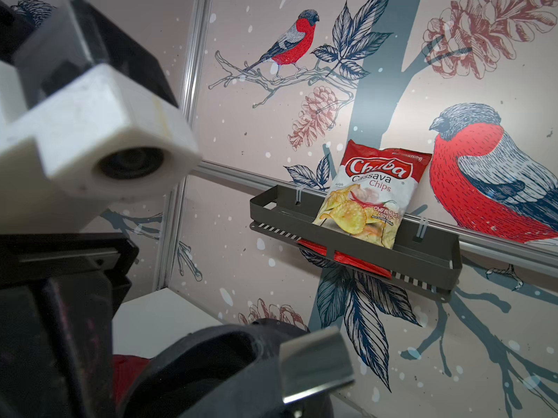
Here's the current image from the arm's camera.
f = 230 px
[INFO] the point at <163, 157> / the point at <380, 159> distance (centimeters): 50.0
[INFO] sensor-to-point at <403, 141> distance (centimeters): 51.2
[INFO] measured depth of the point at <380, 159> (centimeters): 49.8
[INFO] dist the point at <260, 301> to the point at <403, 141> (centimeters): 56.6
[INFO] the point at <442, 253> distance to camera (centimeters): 43.3
